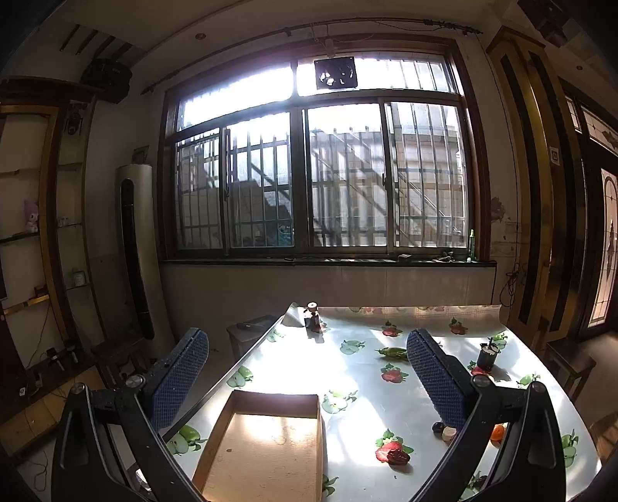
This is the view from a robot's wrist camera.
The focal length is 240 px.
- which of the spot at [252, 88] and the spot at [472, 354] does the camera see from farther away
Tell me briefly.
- The farther one is the spot at [252, 88].
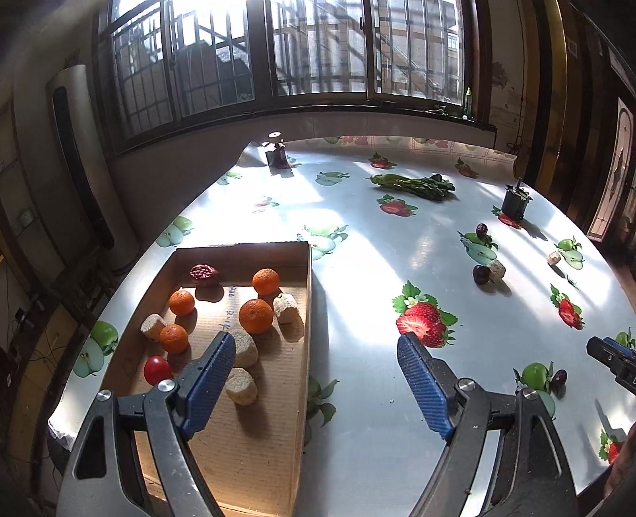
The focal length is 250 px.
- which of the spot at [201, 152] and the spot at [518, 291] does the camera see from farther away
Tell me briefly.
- The farther one is the spot at [201, 152].
